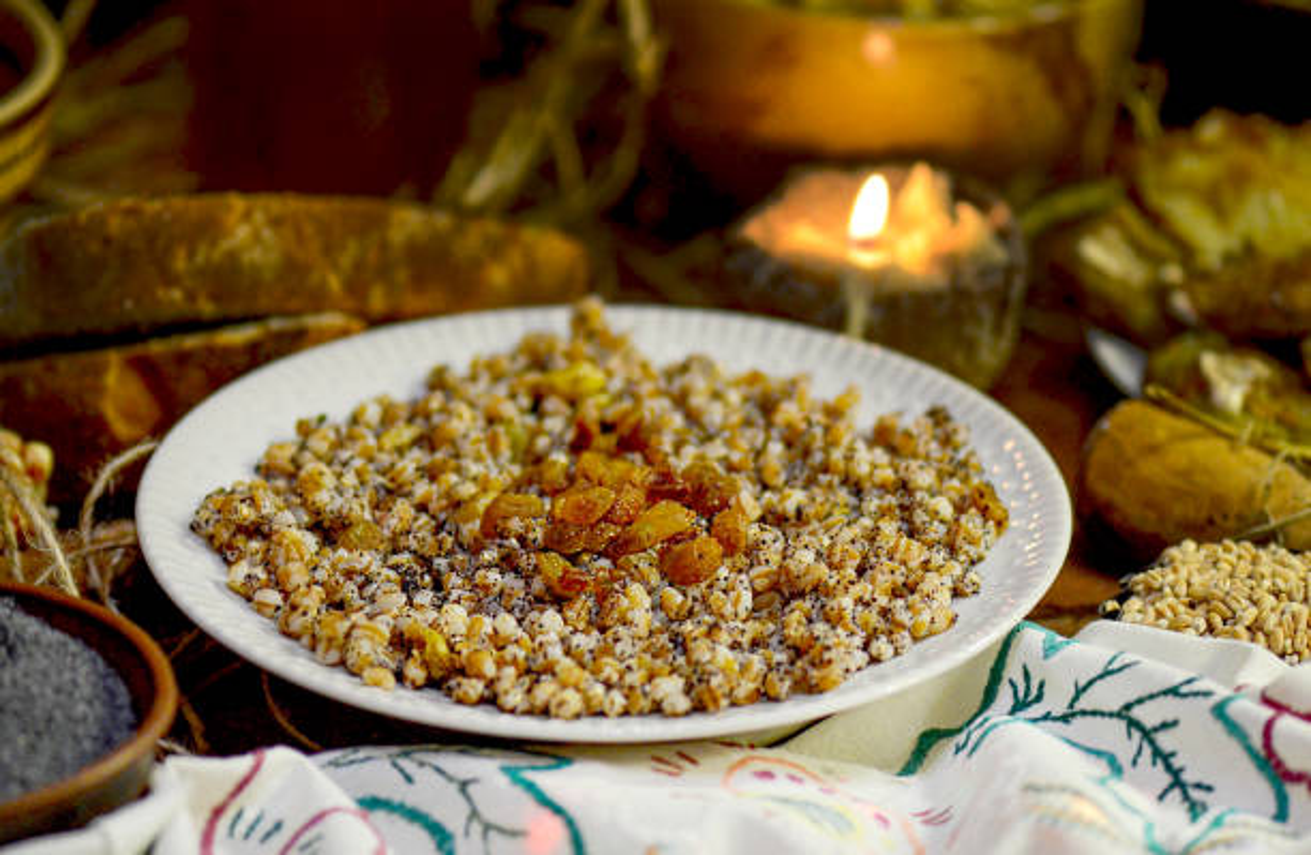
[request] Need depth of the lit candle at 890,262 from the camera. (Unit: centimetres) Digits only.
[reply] 67.7
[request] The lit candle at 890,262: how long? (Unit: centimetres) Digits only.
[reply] 8.7
